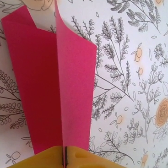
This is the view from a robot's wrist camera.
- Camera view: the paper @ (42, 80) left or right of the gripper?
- It's left for the paper @ (42, 80).
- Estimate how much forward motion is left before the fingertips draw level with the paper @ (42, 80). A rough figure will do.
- 3 centimeters.
